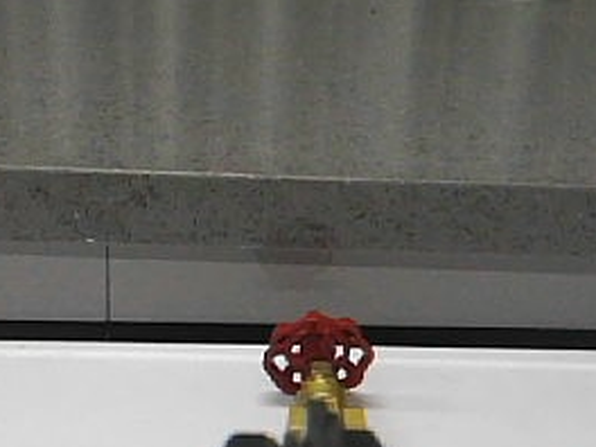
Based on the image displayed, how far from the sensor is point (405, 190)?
0.56 meters

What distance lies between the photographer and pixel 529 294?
0.60 metres

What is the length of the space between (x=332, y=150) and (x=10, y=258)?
18.0 cm

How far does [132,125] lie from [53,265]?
0.319 ft

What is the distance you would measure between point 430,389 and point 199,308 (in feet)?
0.43

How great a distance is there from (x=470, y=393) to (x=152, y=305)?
0.17 meters

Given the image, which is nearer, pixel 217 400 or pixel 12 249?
pixel 217 400

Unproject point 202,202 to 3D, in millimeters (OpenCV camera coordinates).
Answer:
(-48, -11, 556)

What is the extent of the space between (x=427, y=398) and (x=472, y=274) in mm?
82

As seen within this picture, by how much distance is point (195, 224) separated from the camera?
22.06 inches

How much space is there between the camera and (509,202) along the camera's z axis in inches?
22.05

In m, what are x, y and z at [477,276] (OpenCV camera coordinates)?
(0.096, 0.029, 0.593)

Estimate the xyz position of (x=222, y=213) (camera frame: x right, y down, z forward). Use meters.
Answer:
(-0.038, -0.005, 0.559)

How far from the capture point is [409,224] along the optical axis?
1.848 ft

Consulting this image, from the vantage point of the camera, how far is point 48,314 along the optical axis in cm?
58.9

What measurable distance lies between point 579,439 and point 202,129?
0.27 m

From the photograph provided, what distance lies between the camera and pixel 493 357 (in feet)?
1.92

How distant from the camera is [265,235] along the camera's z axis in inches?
22.22

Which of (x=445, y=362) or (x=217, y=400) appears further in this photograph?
(x=445, y=362)

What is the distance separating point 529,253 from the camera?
57.0cm
